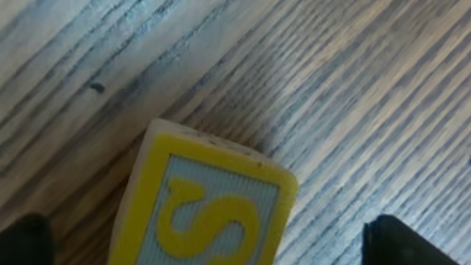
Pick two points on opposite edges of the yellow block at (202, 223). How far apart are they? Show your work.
True size ≈ 3.0 cm
Edges: (124, 197), (276, 249)
Size in pixels = √((276 - 124)² + (249 - 197)²) = 161 px
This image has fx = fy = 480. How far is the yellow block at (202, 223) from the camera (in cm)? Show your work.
Distance from the camera = focal length · true size / size in pixels = 480 · 3.0 / 161 = 8.9 cm
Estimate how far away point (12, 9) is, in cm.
11.4
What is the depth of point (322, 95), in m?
0.123
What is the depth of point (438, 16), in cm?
12.8
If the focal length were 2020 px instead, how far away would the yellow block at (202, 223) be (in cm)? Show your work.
Distance from the camera = focal length · true size / size in pixels = 2020 · 3.0 / 161 = 37.6 cm
